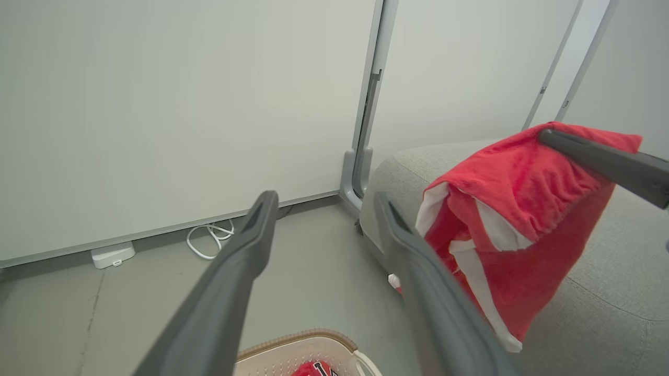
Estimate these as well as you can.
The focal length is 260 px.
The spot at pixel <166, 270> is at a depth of 65.7 centimeters.
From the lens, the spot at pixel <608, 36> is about 104.3 centimeters away.
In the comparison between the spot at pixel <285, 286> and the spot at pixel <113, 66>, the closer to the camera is the spot at pixel <113, 66>.
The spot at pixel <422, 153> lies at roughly 61.4 centimeters from the camera.
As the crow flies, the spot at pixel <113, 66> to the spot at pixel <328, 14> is 48.5 centimeters.
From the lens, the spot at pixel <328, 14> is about 63.4 centimeters away.
